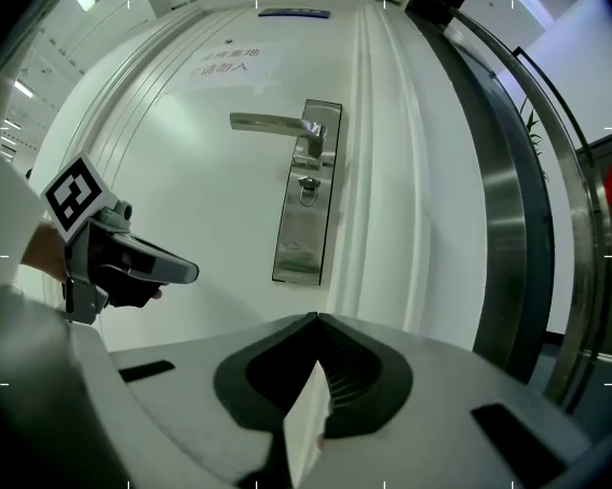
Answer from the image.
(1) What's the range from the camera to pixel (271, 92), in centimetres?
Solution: 25.5
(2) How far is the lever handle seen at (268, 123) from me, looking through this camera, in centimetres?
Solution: 18.0
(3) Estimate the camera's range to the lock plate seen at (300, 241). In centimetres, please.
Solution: 22.9
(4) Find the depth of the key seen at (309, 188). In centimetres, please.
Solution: 23.2
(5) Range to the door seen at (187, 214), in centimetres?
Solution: 24.1
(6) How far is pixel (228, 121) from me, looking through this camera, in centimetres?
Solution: 25.1
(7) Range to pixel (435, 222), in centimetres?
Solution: 22.1
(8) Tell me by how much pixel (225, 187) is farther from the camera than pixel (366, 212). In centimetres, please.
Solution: 4.1
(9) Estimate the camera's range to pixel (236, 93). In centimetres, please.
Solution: 25.5
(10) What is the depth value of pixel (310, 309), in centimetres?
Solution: 23.1
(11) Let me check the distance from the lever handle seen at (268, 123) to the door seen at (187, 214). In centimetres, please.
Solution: 19.3
